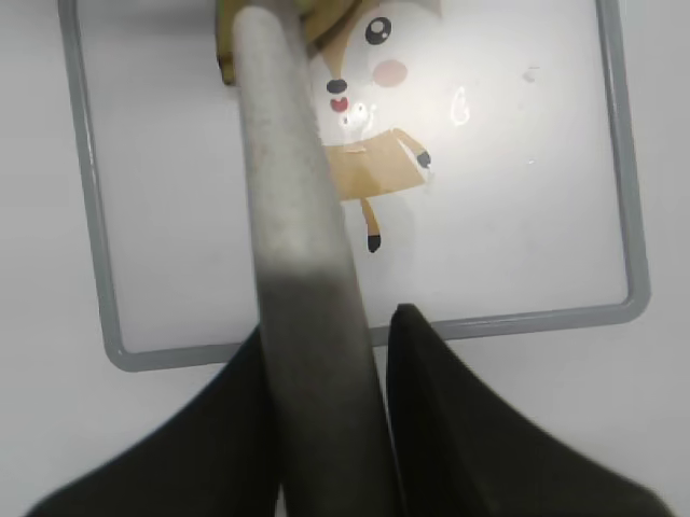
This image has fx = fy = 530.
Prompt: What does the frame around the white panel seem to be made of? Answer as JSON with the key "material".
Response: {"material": "plastic"}

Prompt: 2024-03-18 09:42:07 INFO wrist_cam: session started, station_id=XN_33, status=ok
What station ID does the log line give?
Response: The log line gives the station ID as XN_33.

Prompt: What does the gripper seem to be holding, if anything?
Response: It seems to be holding a long, pale grey bar with something yellow at its far end.

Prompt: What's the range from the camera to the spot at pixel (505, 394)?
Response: 9 inches, roughly.

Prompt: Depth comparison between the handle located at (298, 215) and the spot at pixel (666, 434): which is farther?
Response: The spot at pixel (666, 434) is the more distant one.

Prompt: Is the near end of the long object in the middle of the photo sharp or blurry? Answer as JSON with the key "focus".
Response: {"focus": "blurry"}

